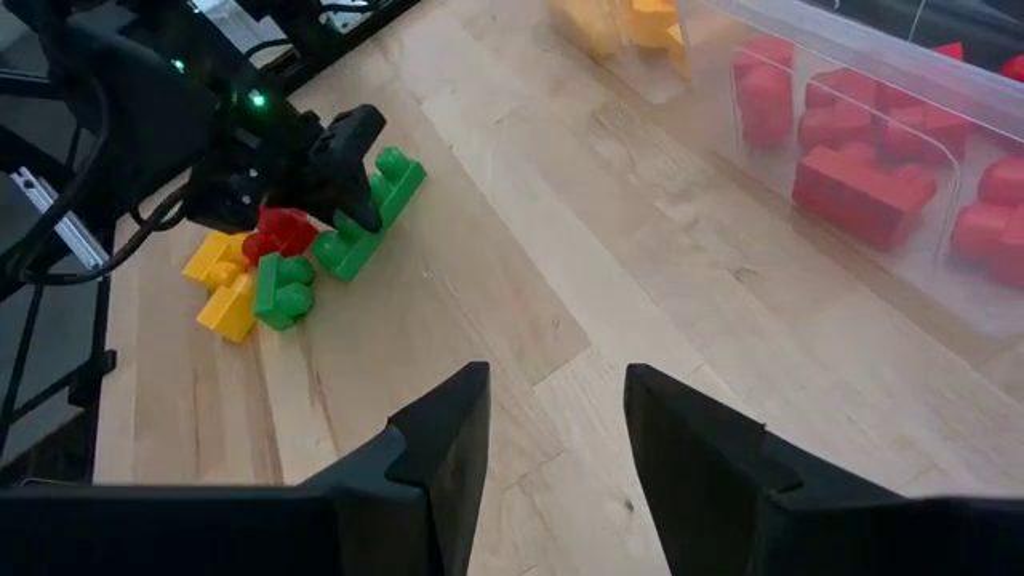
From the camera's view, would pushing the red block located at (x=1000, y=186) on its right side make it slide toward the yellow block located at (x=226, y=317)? Yes.
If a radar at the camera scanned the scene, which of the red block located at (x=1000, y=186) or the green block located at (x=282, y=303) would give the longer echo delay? The green block.
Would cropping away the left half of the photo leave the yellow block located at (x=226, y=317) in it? No.
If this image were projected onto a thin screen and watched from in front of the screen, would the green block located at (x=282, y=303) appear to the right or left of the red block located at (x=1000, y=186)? Left.
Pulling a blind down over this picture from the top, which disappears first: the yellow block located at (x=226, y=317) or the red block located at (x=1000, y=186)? The red block.
